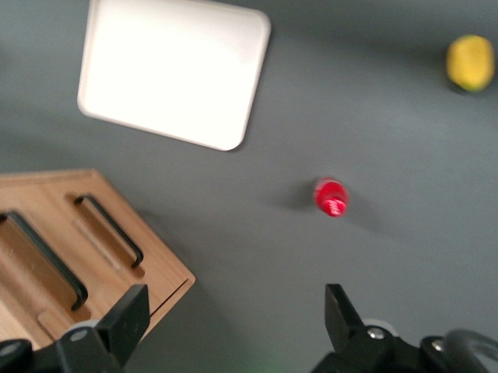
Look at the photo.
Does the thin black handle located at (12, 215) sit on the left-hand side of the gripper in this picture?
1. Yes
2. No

1

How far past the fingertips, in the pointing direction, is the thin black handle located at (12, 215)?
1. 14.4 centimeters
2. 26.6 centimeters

2

